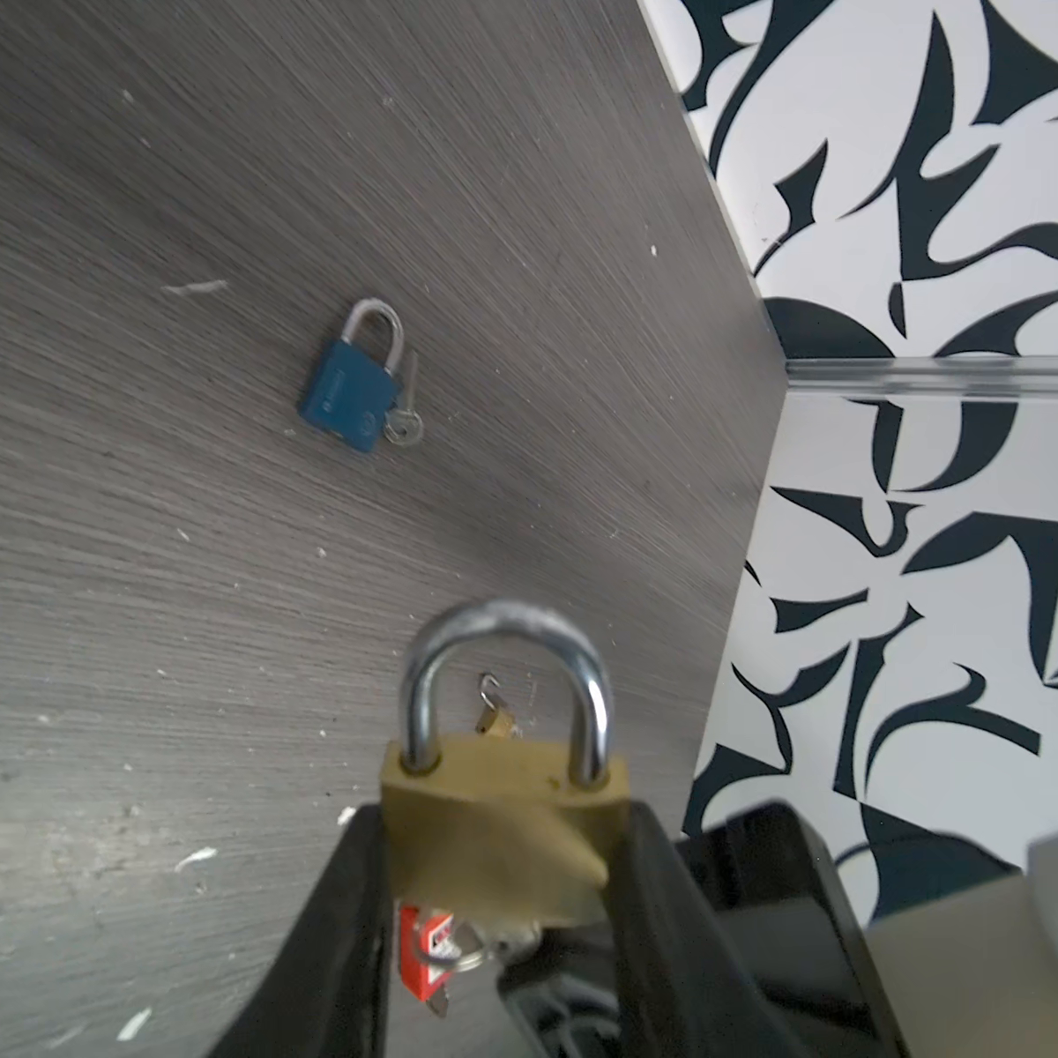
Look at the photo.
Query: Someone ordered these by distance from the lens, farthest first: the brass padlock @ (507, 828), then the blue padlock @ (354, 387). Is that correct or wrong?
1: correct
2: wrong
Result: 2
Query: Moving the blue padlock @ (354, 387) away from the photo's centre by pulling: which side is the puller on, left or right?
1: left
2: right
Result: 1
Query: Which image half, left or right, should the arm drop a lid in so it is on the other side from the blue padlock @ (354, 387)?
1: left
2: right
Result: 2
